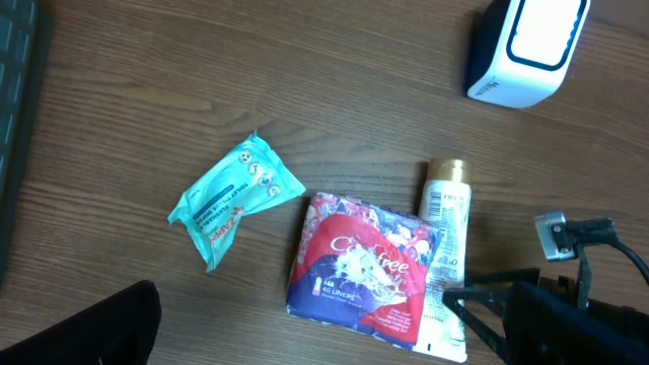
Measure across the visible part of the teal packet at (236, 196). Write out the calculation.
Physical span ≈ 12.0 cm
Opposite edges: (191, 236), (280, 160)
Span in the image = √((280 − 191)² + (236 − 160)²) = 117 px
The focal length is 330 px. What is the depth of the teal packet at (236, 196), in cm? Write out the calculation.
Depth = focal length × physical span / span in the image = 330 × 12.0 / 117 = 33.8 cm
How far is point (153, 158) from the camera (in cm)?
34.4
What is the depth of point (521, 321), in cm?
8.4
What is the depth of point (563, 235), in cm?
27.2
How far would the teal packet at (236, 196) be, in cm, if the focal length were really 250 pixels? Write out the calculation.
Depth = focal length × physical span / span in the image = 250 × 12.0 / 117 = 25.6 cm
